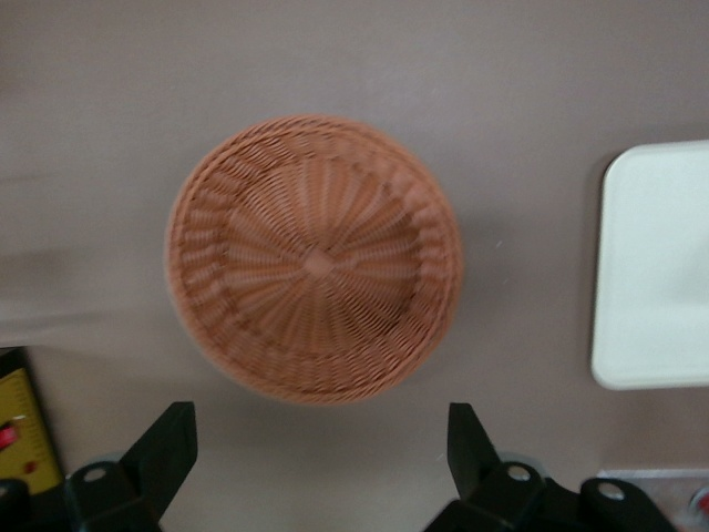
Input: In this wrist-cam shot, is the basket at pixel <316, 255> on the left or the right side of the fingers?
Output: Left.
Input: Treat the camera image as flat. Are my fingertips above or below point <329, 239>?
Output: Below.
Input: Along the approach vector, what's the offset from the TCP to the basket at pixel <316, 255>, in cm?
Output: Roughly 30.9cm.
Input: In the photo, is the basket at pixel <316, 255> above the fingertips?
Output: Yes.
